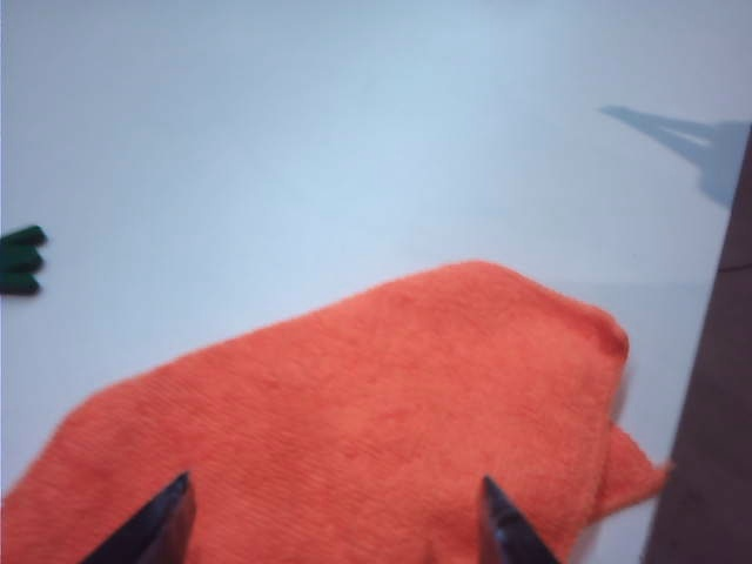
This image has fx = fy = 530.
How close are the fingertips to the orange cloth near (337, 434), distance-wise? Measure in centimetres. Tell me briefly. Estimated at 5.9 cm.
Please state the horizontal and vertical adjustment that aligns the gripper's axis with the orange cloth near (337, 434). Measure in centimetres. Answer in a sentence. Go 0.5 cm to the left and 3.3 cm down.
